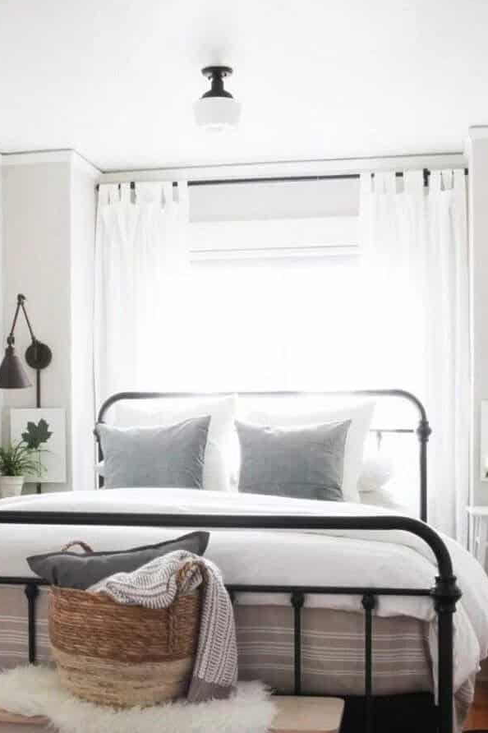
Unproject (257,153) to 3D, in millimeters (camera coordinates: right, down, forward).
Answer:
(62, -1002, 4735)

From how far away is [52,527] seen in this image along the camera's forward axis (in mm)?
2723

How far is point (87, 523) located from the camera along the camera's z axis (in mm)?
2443

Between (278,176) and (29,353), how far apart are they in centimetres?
150

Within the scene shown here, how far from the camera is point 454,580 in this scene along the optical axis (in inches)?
90.4

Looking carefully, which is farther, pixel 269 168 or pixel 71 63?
pixel 269 168

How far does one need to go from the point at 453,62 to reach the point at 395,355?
1494mm

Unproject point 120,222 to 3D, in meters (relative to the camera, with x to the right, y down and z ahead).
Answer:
(-0.62, -0.72, 4.99)

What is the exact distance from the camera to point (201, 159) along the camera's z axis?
485 cm

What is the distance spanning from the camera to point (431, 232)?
15.4 feet

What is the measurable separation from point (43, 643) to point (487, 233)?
2758mm

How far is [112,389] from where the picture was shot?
16.1 feet

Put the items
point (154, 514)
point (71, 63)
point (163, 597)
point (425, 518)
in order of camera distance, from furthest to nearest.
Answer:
1. point (425, 518)
2. point (71, 63)
3. point (154, 514)
4. point (163, 597)

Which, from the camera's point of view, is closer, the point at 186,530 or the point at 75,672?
the point at 75,672

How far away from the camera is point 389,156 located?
4819 millimetres

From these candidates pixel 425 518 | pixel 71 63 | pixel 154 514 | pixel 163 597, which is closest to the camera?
pixel 163 597

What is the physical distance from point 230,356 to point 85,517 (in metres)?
2.59

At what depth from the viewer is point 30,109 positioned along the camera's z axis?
4028 mm

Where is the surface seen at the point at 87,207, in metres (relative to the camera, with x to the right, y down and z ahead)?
(-0.78, -0.79, 4.94)

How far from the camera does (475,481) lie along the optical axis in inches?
170

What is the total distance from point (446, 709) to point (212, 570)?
643 mm

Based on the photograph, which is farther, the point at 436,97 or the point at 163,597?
the point at 436,97

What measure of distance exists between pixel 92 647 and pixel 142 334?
114 inches
